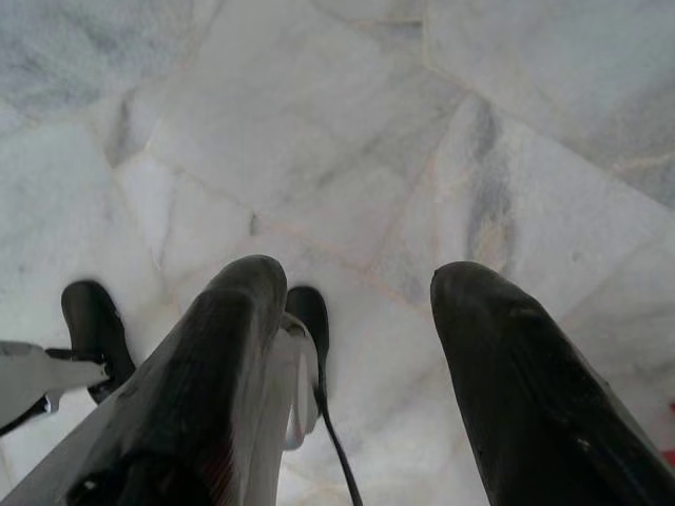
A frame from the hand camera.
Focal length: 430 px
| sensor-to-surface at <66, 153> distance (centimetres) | 63 |
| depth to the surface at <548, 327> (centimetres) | 7 |
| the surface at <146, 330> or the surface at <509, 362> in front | surface at <509, 362> |
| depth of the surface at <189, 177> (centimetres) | 63 |
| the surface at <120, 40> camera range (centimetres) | 63 |
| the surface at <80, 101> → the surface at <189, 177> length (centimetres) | 20 |
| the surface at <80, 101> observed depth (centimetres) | 63 |
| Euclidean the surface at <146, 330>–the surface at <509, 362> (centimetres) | 66 |
